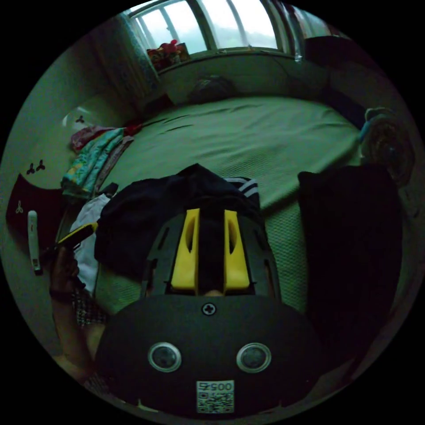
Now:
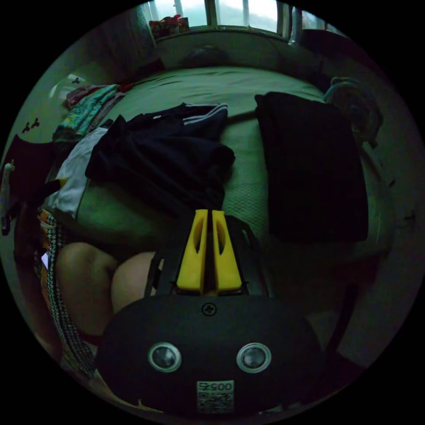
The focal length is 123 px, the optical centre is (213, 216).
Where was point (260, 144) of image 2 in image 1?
[304, 257]
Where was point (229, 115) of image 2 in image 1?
[263, 204]
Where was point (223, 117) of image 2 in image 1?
[257, 214]
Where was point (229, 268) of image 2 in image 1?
moved
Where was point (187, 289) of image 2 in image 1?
on the gripper
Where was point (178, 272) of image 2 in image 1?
on the gripper
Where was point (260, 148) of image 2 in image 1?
[304, 265]
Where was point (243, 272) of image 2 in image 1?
on the gripper
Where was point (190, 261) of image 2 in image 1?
moved
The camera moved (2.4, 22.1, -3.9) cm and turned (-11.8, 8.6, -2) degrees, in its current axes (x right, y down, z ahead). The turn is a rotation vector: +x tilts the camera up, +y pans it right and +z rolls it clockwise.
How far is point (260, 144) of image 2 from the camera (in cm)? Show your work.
Same point in image 1: (304, 257)
Lens distortion: too large to triangulate
Depth by eye: about 26.9 cm
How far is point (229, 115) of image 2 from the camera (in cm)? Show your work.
Same point in image 1: (263, 204)
Lens distortion: too large to triangulate
Depth by eye: about 29.0 cm
